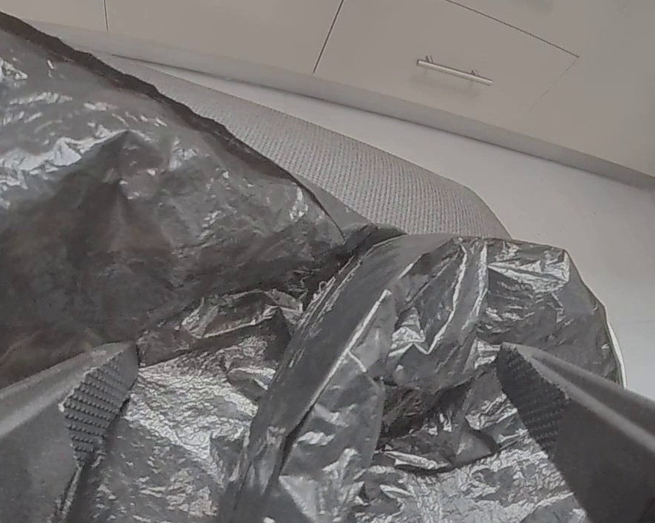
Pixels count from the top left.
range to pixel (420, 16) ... 51.2 centimetres
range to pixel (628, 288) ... 88.5 centimetres
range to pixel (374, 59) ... 60.0 centimetres
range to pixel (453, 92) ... 66.8 centimetres
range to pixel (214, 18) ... 51.0 centimetres
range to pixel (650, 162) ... 87.7 centimetres
